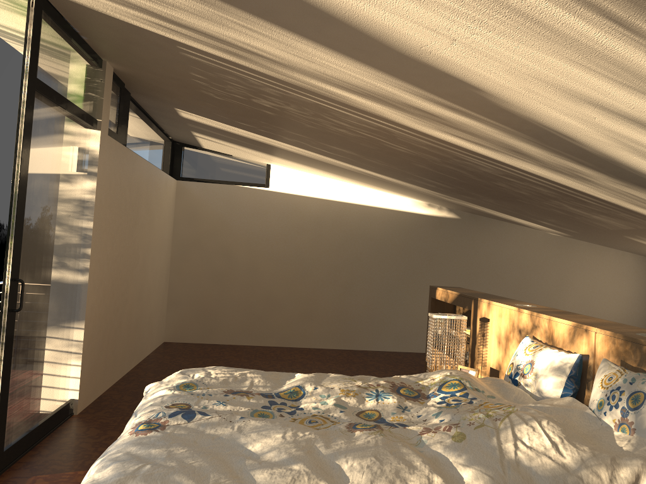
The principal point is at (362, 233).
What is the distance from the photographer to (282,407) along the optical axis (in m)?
2.37

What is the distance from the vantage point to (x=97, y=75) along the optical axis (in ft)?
12.6

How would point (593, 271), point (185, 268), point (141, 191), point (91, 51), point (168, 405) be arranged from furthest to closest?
point (593, 271), point (185, 268), point (141, 191), point (91, 51), point (168, 405)

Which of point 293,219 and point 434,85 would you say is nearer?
point 434,85

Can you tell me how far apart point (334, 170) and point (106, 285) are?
2915 millimetres

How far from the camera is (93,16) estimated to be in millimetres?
3059

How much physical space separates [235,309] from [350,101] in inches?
160

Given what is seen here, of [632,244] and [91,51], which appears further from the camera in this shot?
[632,244]

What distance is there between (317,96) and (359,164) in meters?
2.09

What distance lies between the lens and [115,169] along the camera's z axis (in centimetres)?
431

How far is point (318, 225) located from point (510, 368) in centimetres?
436

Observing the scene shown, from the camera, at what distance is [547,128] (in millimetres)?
3231

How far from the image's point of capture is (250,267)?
6.95 meters

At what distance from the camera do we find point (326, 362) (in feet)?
20.3

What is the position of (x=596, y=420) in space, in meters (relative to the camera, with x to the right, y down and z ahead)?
(0.89, 0.71, 2.11)

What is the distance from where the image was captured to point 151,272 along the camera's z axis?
228 inches

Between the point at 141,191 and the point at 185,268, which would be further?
the point at 185,268

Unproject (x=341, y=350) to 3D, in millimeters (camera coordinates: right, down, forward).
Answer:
(-258, 1471, 7002)

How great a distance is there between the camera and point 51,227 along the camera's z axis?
128 inches

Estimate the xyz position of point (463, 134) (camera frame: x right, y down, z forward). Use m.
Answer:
(0.68, -0.67, 3.74)

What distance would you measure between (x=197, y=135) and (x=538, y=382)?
473cm

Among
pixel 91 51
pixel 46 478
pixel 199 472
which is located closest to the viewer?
pixel 199 472

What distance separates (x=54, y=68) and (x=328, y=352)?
4578 mm
